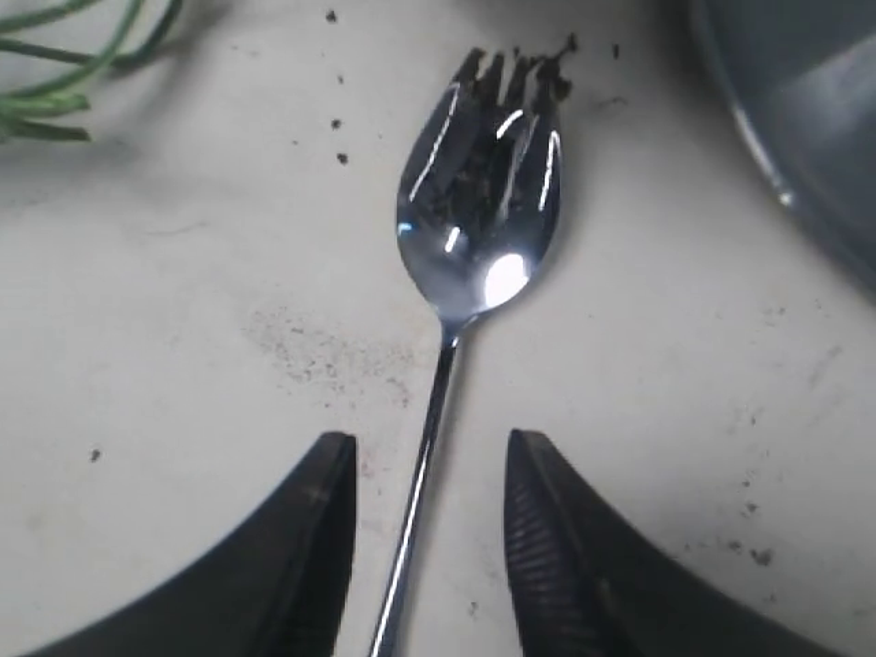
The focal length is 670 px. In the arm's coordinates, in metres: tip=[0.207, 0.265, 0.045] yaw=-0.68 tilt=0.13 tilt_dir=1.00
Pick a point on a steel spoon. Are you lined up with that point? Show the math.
Steel spoon: at (479, 226)
Spot straight below the gripper: (433, 381)
Offset right in the image ≈ 0.010 m
Offset up in the image ≈ 0.040 m
Image right, in the arm's axes = (cos(yaw), sin(yaw)) = (cos(-0.68), sin(-0.68)) = (0.778, -0.629)
Image up, in the arm's axes = (-sin(yaw), cos(yaw)) = (0.629, 0.778)
Move = offset right × image right + offset up × image up = 0.010 × (0.778, -0.629) + 0.040 × (0.629, 0.778) = (0.033, 0.025) m
New position = tip + move = (0.207, 0.265) + (0.033, 0.025) = (0.240, 0.290) m
Length of the move = √(0.033² + 0.025²) = 0.041 m
Lined up (within 0.02 m)? 0.041 ≥ 0.02, so no
